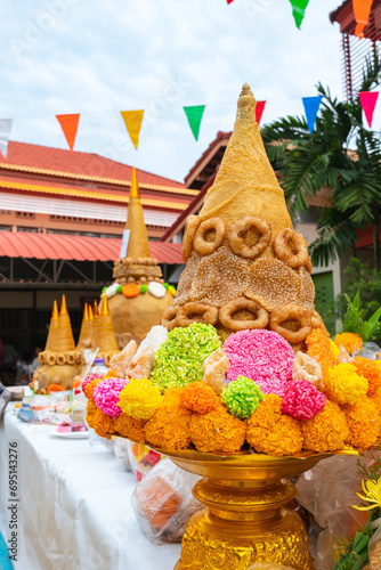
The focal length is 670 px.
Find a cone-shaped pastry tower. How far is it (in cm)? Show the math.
Location: (244, 249)
Edges: (244, 84), (249, 328)
Apparent span = sqrt((249 - 244)^2 + (328 - 84)^2) = 244 px
Physical span ≈ 44.9 cm
Depth = focal length * physical span / apparent span = 670 * 44.9 / 244 = 123.3 cm
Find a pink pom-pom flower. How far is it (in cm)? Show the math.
Location: (260, 359)
Edges: (227, 339), (291, 377)
Apparent span = sqrt((291 - 227)^2 + (377 - 339)^2) = 74 px
Physical span ≈ 12.4 cm
Depth = focal length * physical span / apparent span = 670 * 12.4 / 74 = 112.3 cm
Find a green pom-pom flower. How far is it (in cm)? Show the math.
Location: (184, 356)
Edges: (156, 383), (212, 326)
Apparent span = sqrt((212 - 156)^2 + (383 - 326)^2) = 80 px
Physical span ≈ 13.7 cm
Depth = focal length * physical span / apparent span = 670 * 13.7 / 80 = 114.7 cm
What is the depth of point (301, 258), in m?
1.215
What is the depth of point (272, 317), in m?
1.175
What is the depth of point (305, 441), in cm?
97.2
